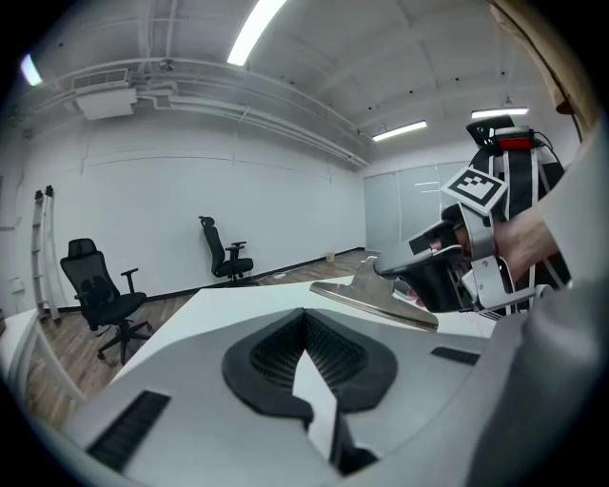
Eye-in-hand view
(1) What is the distance between the camera and point 209,251? (Unit: centimeters)
Solution: The depth is 195 cm.
(2) I'm wondering how far point 229,117 is from point 283,213. (Unit: centimeters)
Solution: That's roughly 189 cm.
(3) Which of these two is further from the camera: point 229,117, point 286,134?
Solution: Point 286,134 is farther.
